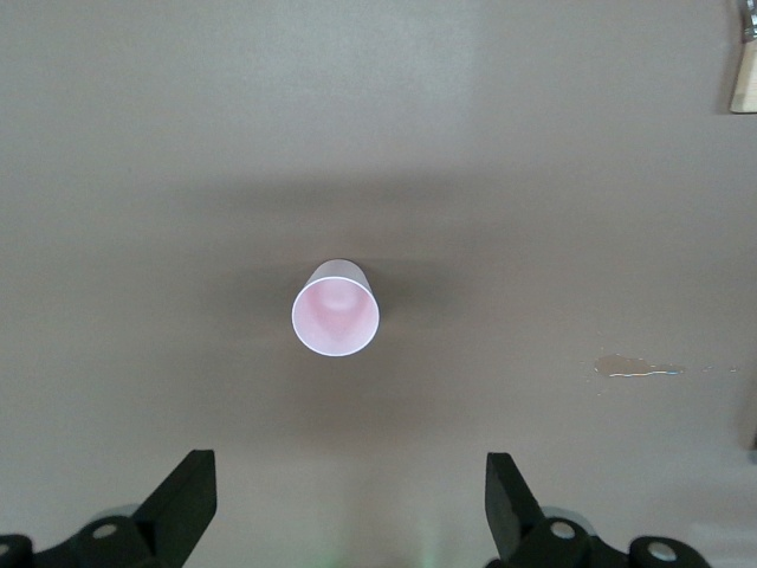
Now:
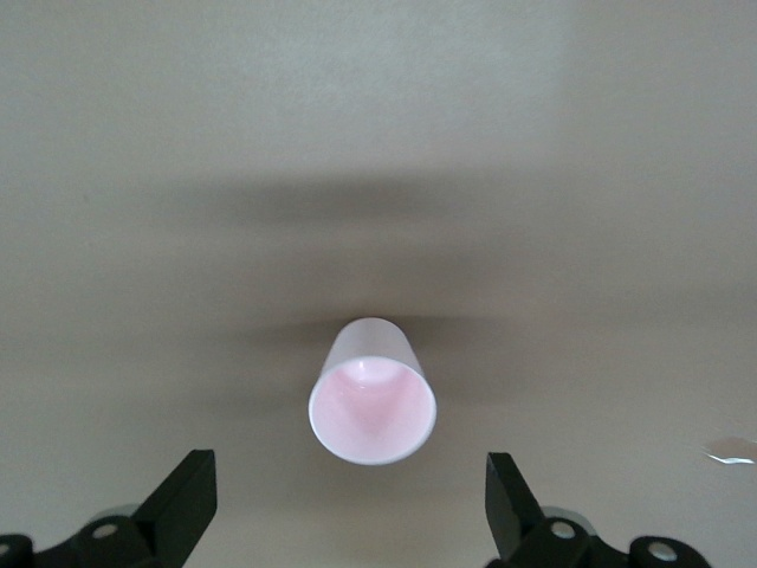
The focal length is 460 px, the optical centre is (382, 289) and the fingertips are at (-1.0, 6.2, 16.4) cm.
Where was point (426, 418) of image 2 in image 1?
[374, 325]
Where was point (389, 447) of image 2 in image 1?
[349, 347]
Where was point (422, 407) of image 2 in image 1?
[372, 318]
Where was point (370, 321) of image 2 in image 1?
[338, 261]
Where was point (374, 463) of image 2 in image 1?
[338, 355]
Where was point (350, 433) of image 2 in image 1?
[321, 337]
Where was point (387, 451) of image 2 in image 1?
[347, 349]
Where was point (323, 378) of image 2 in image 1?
[302, 295]
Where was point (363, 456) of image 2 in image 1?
[330, 352]
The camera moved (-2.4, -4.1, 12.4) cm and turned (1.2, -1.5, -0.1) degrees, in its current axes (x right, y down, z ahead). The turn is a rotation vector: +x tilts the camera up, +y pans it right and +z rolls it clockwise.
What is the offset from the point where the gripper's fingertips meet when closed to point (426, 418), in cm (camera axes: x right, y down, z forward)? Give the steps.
Same point in image 1: (374, 325)
Lens distortion: small
With the camera's turn undone = (374, 325) rotated by (-1.2, 1.5, 0.1) degrees = (386, 335)
Parallax in y = 335 - 418 = -83 px
Pixels from centre = 335 - 289 = 46 px
Depth = (focal length * move down - pixels from centre * move ahead) / parallax = (460 * (-4.1) - 46 * 12.4) / (-83) = (-1886 - 570.4) / (-83) = -2456.4 / (-83) = 29.6 cm
Right of the camera = (x - centre x) * depth / focal length = (426 - 382) * 29.6 / 460 = 2.8 cm
Down from the camera = (y - centre y) * depth / focal length = (418 - 289) * 29.6 / 460 = 8.3 cm
From the fingertips = (right, down, depth) - fingertips = (2.8, 8.3, 29.6) - (-1.0, 6.2, 16.4) = (3.8, 2.1, 13.2) cm
Between the fingers? no
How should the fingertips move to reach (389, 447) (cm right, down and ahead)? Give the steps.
Same point in image 1: (349, 347)
Lens distortion: small
With the camera's turn undone = (349, 347) rotated by (-1.2, 1.5, 0.1) degrees = (361, 357)
Parallax in y = 357 - 447 = -90 px
Pixels from centre = 357 - 289 = 68 px
Depth = (focal length * move down - pixels from centre * move ahead) / parallax = (460 * (-4.1) - 68 * 12.4) / (-90) = (-1886 - 843.2) / (-90) = -2729.2 / (-90) = 30.3 cm
Right of the camera = (x - centre x) * depth / focal length = (389 - 382) * 30.3 / 460 = 0.5 cm
Down from the camera = (y - centre y) * depth / focal length = (447 - 289) * 30.3 / 460 = 10.4 cm
From the fingertips = (right, down, depth) - fingertips = (0.5, 10.4, 30.3) - (-1.0, 6.2, 16.4) = (1.5, 4.2, 13.9) cm
Between the fingers? no
